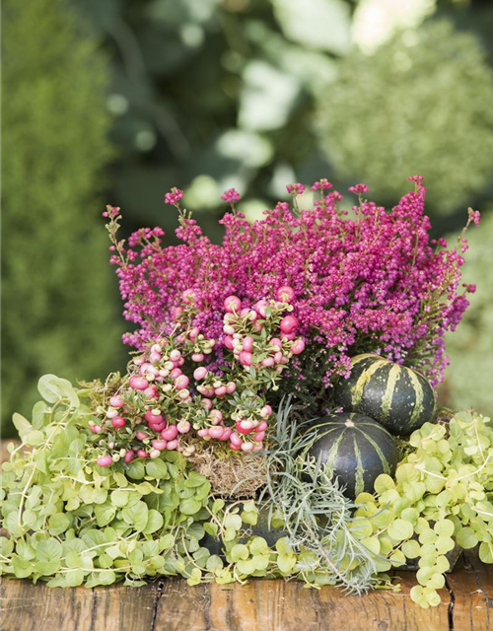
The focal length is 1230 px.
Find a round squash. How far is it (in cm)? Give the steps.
Location: (387, 393)
Endpoints: (340, 379), (434, 412)
Span in the image = √((434 − 340)² + (412 − 379)²) = 100 px
Actual span ≈ 9.1 cm
Depth = focal length × actual span ÷ span in the image = 1230 × 9.1 ÷ 100 = 111.9 cm
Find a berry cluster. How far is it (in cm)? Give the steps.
Location: (198, 389)
Endpoints: (98, 458), (297, 320)
Span in the image = √((297 − 98)² + (458 − 320)²) = 242 px
Actual span ≈ 21.3 cm
Depth = focal length × actual span ÷ span in the image = 1230 × 21.3 ÷ 242 = 108.3 cm
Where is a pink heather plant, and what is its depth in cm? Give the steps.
Location: (320, 268)
Endpoints: (113, 262), (471, 289)
Span in the image = √((471 − 113)² + (289 − 262)²) = 359 px
Actual span ≈ 33.1 cm
Depth = focal length × actual span ÷ span in the image = 1230 × 33.1 ÷ 359 = 113.4 cm
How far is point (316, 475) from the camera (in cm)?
108.5
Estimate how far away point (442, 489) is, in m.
1.090
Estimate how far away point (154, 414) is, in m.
1.065
